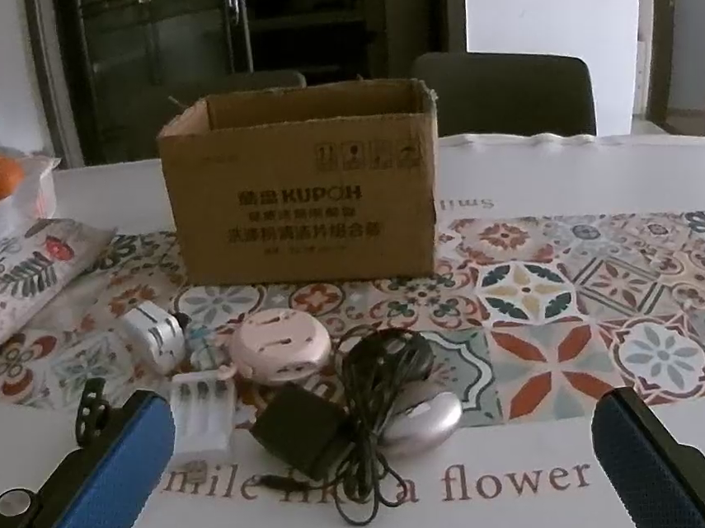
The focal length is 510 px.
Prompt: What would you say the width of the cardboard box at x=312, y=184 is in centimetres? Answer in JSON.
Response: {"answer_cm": 21.9}

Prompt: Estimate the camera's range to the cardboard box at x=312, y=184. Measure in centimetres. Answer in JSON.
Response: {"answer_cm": 39.9}

